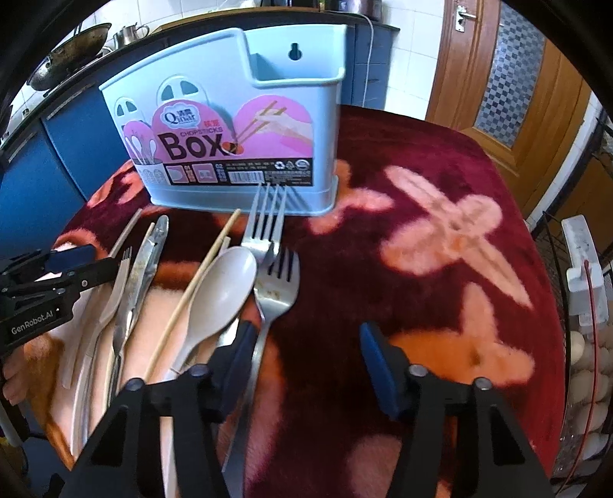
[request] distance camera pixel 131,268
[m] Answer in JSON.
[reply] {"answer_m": 0.148}
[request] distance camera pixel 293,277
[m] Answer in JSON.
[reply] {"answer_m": 0.140}
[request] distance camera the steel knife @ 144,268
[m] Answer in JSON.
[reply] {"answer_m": 0.140}
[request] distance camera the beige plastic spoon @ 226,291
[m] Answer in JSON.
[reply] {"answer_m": 0.124}
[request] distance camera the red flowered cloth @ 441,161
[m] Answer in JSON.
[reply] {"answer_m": 0.230}
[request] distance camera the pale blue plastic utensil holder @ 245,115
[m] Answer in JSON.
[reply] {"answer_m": 0.115}
